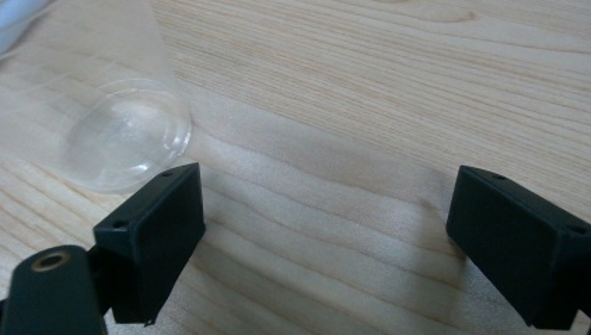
From this vantage point, how far off is the cup at 125,132?
[A] 6 centimetres [B] 3 centimetres [C] 12 centimetres
Answer: C
the point at 366,285 or the point at 150,143 nearer to camera
[A] the point at 366,285 [B] the point at 150,143
Answer: A
The cup at 125,132 from the point at 325,278, distance?
[A] 9 centimetres [B] 26 centimetres [C] 15 centimetres [D] 43 centimetres
Answer: A
what depth is the point at 325,278 at
[A] 9 centimetres [B] 6 centimetres
Answer: A
How much more distant from the viewpoint is the point at 517,156 than the point at 311,306? No need to be exact.
Answer: 2 centimetres.
Compute the norm of the vector from the point at 423,275 to the point at 366,285.
[A] 4 centimetres [B] 2 centimetres
Answer: B
From where this photo was taken, how far away is the point at 423,275?
[A] 9 centimetres [B] 5 centimetres
Answer: A
Camera distance of the point at 95,205?
[A] 10 centimetres [B] 7 centimetres
Answer: A
